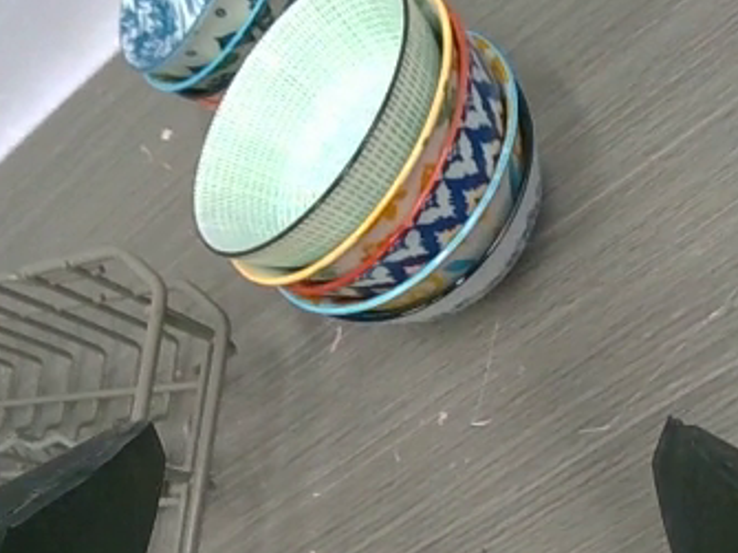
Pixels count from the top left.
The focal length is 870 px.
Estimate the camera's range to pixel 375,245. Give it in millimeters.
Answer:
278
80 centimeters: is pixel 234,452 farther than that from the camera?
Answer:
No
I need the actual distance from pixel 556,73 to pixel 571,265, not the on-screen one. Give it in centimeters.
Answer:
9.5
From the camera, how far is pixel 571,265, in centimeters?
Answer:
34.3
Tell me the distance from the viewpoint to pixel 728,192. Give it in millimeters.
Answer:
317
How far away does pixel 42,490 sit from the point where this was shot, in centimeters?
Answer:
11.0
